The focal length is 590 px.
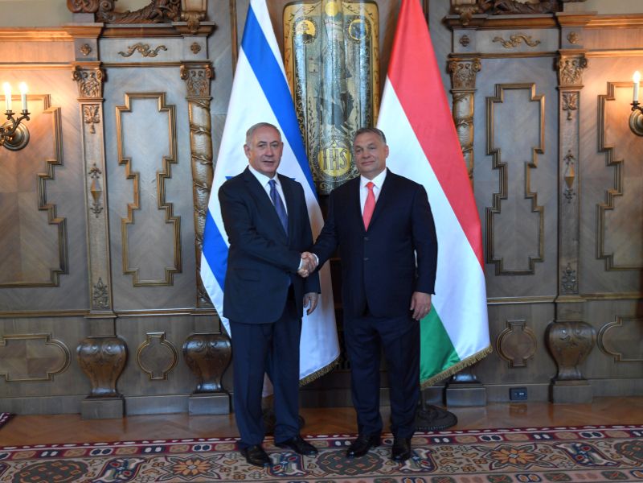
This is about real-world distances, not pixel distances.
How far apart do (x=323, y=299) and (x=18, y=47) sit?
2500 mm

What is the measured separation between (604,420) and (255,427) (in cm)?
208

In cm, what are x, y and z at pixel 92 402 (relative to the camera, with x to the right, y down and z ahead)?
(-147, 103, 379)

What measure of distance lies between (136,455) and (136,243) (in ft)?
4.39

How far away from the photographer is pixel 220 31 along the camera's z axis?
3.74 m

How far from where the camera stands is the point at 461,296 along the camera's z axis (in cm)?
342

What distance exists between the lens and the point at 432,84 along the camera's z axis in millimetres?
3420

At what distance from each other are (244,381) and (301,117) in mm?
1706

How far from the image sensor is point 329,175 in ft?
12.4

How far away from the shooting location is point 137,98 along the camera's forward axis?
12.4 ft

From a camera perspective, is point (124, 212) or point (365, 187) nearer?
point (365, 187)

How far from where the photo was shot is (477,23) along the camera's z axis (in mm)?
3725

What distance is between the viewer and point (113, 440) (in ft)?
11.1

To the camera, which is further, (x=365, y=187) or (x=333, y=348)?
(x=333, y=348)

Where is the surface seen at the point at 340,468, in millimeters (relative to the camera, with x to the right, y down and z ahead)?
(93, 1115, 2908)

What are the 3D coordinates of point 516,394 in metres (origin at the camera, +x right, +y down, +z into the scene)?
(1.28, 1.00, 3.90)

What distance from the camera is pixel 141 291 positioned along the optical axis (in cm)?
386

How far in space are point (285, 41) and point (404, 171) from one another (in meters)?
1.17

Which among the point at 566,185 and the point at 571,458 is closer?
the point at 571,458

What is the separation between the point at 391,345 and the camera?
2.93 m

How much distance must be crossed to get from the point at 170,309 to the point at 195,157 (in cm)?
100
